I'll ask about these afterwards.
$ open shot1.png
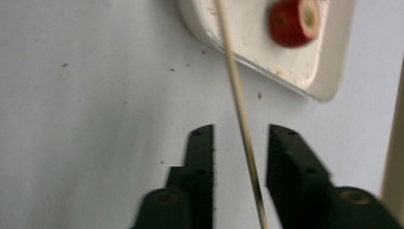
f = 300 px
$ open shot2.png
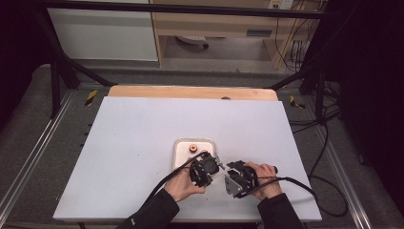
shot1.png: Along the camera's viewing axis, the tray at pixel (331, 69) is 8.5 inches out.
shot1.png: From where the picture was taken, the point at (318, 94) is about 8.1 inches away.
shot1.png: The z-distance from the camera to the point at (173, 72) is 5.3 inches.
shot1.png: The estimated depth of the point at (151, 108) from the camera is 5.1 inches.
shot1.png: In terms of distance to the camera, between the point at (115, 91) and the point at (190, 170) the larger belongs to the point at (115, 91).
